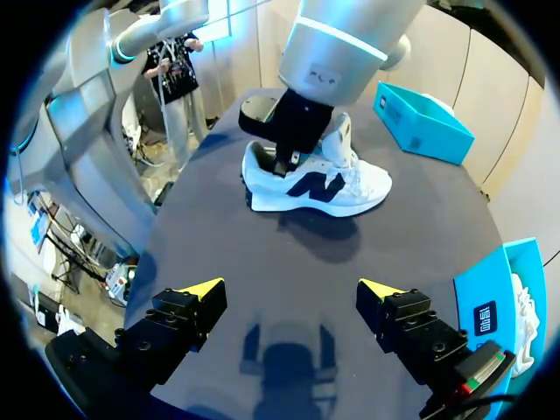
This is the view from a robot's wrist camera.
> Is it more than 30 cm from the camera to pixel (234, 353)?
No
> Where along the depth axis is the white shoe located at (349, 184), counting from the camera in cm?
30.8 cm
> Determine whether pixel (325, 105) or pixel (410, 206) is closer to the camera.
Pixel (325, 105)
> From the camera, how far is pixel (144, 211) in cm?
55.7 cm
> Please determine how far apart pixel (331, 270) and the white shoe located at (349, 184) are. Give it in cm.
15.0 cm
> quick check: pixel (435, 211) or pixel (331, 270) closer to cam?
Pixel (331, 270)
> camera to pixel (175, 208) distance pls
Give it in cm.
35.5 cm
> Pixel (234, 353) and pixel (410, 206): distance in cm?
44.1 cm
